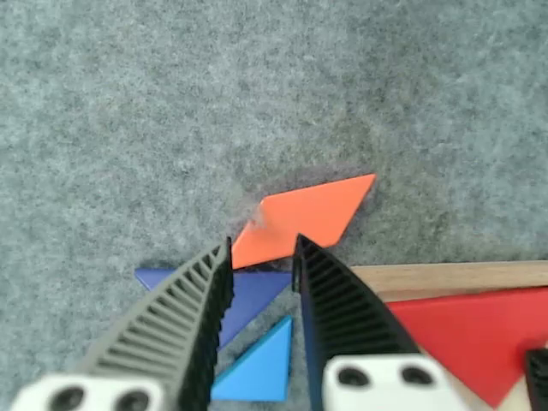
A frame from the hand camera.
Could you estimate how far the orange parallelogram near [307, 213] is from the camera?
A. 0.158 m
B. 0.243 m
A
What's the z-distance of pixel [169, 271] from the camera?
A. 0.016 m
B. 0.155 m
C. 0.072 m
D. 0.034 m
B
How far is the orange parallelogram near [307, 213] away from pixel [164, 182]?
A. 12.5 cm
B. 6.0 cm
B
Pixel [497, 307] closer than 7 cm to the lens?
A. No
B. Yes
A
